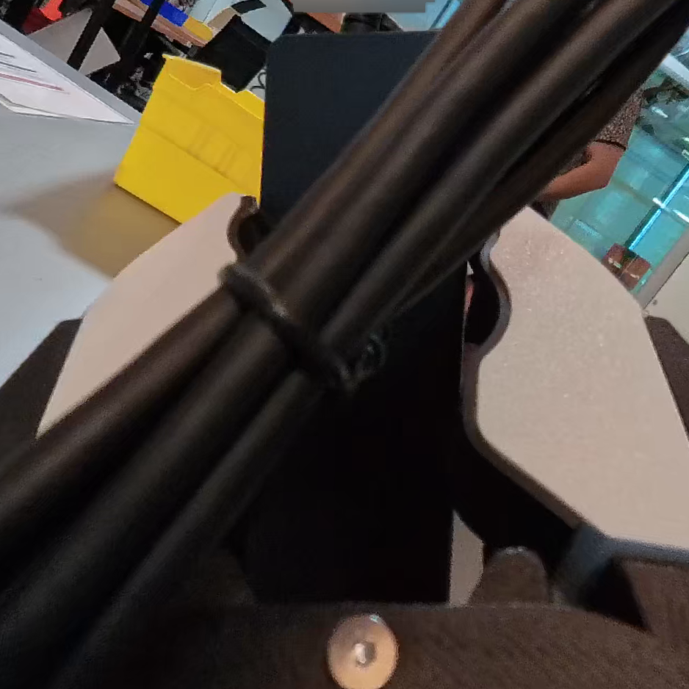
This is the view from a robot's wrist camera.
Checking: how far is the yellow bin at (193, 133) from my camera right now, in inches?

I'd estimate 16.3 in.

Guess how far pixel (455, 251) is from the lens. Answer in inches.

2.8 in.

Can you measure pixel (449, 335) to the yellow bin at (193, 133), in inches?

roughly 14.1 in

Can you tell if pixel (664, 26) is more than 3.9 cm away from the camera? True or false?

True

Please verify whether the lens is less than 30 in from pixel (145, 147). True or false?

True

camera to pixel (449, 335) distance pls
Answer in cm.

11.8 cm from the camera.

